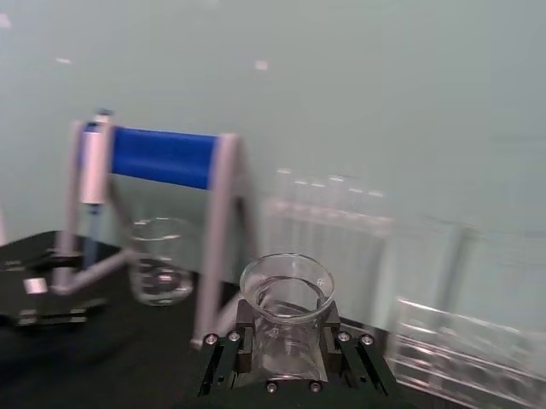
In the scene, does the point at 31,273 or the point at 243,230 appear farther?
the point at 243,230

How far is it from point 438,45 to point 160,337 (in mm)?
494

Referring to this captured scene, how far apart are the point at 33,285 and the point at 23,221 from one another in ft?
2.15

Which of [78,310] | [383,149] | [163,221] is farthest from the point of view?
[163,221]

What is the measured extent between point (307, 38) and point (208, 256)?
0.984 feet

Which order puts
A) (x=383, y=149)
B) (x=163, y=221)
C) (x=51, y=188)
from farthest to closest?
(x=51, y=188), (x=163, y=221), (x=383, y=149)

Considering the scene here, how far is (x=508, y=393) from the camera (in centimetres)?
37.3

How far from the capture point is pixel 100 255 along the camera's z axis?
666mm

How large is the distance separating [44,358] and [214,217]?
0.891 feet

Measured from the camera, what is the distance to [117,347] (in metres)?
0.43

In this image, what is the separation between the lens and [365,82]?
404 millimetres

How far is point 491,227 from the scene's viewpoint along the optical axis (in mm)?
387

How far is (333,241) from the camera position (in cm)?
48.4

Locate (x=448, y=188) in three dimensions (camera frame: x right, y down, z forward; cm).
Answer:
(21.0, -1.9, 39.6)

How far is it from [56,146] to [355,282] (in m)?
0.66

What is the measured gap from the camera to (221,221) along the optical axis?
0.41 m

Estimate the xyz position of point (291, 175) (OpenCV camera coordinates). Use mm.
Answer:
(25, -37, 421)

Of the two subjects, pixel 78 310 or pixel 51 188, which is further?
pixel 51 188

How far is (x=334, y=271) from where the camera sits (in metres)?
0.50

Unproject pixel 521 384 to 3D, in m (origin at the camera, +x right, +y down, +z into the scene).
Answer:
(0.286, 0.206, 0.380)

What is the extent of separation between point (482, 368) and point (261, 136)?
16.12 inches

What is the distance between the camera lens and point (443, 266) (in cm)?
42.4
